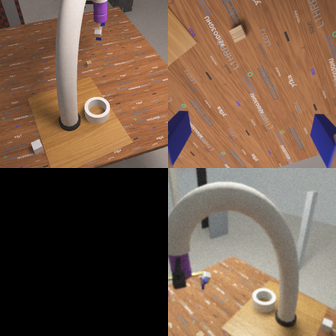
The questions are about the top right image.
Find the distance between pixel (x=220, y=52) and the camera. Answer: 29.2 cm
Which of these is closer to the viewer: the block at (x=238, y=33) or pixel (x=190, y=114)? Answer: the block at (x=238, y=33)
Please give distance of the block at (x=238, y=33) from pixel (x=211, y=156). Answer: 34.8 cm
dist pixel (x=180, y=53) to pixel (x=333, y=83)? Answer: 31.9 cm
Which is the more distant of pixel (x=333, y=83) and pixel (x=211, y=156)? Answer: pixel (x=211, y=156)
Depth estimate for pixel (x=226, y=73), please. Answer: 31.1 cm
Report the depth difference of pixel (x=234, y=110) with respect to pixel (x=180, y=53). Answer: 5.9 cm
